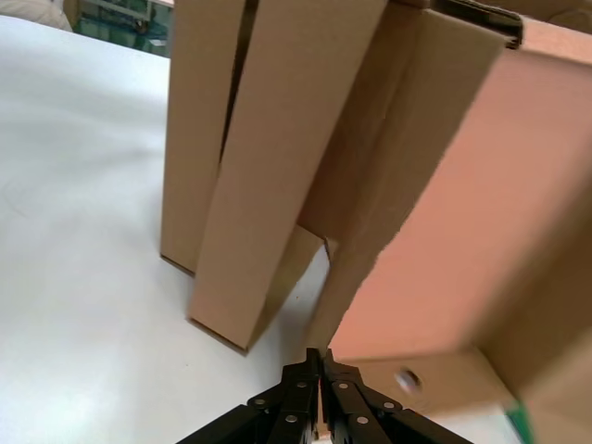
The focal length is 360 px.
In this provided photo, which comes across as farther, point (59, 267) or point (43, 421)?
point (59, 267)

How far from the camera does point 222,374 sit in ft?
0.791

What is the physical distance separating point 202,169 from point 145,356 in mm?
125

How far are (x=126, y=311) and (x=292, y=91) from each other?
19.1 centimetres

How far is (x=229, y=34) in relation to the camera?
17.8cm

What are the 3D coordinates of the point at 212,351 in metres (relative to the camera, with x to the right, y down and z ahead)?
(-0.058, 0.090, 0.251)

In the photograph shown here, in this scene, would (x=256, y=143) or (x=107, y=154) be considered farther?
(x=107, y=154)

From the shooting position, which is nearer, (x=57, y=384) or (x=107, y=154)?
(x=57, y=384)

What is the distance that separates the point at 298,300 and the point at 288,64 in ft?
0.698

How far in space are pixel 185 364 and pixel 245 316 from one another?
0.051 metres

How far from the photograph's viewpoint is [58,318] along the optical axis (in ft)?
0.757

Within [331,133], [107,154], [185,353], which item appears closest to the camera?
[331,133]

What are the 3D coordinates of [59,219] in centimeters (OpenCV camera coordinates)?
(-19.2, -0.2, 29.4)

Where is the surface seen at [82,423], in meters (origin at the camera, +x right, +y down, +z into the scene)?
(-0.114, 0.108, 0.192)

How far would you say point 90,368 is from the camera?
21.4 cm

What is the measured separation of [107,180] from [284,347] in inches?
9.20

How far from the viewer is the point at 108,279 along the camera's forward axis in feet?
0.872

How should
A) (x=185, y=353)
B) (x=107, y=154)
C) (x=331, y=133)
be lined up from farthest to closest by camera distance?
(x=107, y=154) > (x=185, y=353) > (x=331, y=133)

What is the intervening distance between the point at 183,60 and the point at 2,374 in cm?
19.7

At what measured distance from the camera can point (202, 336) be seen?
25.7cm

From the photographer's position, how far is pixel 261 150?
178 mm

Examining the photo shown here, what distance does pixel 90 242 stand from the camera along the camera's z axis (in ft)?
0.939

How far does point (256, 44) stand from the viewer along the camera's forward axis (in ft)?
0.517
